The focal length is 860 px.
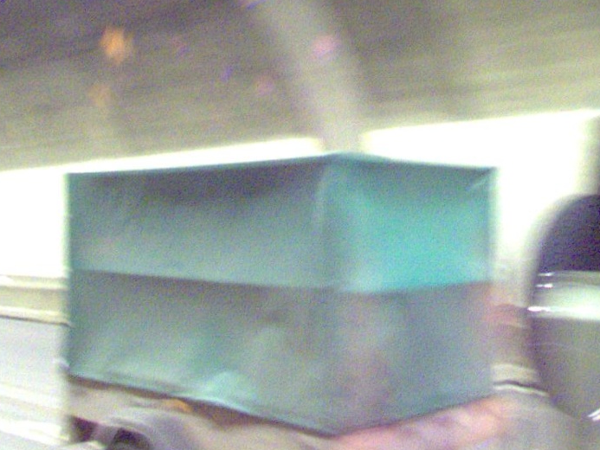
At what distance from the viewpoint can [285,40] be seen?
16.0m

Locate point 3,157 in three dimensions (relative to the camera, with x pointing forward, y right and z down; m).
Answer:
(26.20, -8.69, -1.93)

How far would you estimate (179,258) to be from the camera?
489 centimetres

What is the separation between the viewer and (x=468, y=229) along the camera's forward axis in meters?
2.50

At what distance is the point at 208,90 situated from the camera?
18.4m

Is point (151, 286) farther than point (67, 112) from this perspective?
No

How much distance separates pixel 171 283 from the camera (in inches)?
190

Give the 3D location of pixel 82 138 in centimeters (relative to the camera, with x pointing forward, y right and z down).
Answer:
(2269, -553, -215)

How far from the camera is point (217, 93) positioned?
18.2 meters

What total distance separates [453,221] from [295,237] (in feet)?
2.07

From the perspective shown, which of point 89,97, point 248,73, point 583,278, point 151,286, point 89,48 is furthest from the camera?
point 89,97

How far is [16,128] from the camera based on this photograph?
24805mm

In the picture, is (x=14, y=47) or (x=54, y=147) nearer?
(x=14, y=47)

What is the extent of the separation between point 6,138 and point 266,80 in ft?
37.3

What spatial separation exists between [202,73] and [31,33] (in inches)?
195

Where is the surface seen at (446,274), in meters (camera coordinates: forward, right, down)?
(2.56, 0.44, 0.14)

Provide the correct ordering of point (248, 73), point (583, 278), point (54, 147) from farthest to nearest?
point (54, 147), point (248, 73), point (583, 278)

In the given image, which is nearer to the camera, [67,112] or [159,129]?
[159,129]

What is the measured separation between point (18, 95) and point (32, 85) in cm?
109

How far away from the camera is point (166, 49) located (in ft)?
60.0

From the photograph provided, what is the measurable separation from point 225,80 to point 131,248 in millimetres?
13495

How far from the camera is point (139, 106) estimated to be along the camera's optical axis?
20.2 meters

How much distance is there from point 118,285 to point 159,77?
49.6ft
